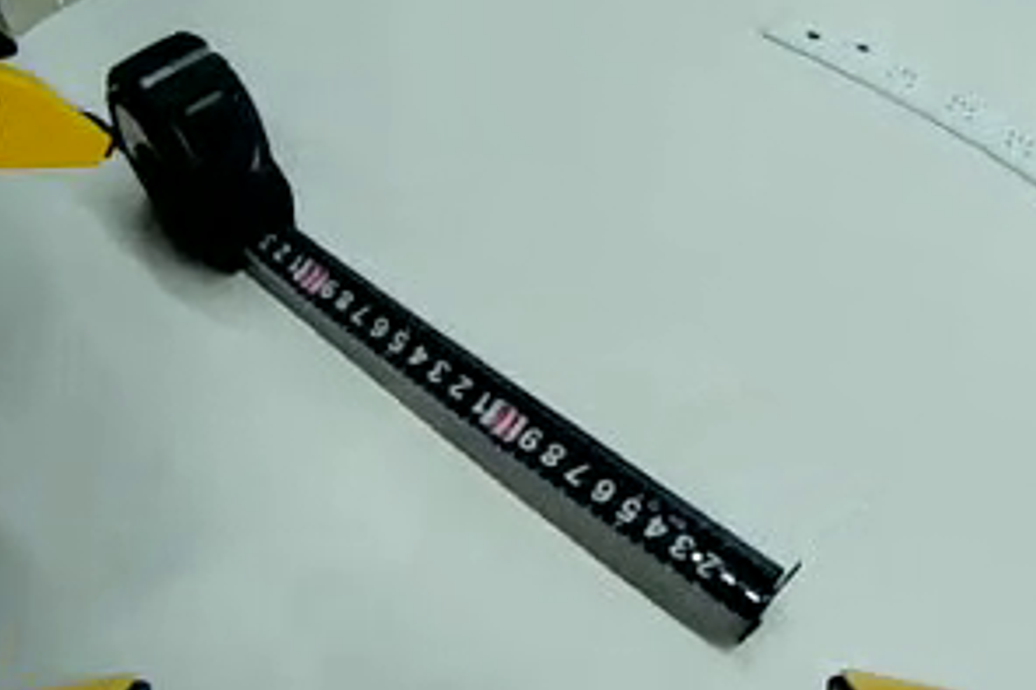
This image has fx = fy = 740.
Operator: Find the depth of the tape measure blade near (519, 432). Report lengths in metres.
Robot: 0.235 m.
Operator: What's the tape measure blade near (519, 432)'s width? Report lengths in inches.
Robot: 1.1 in.
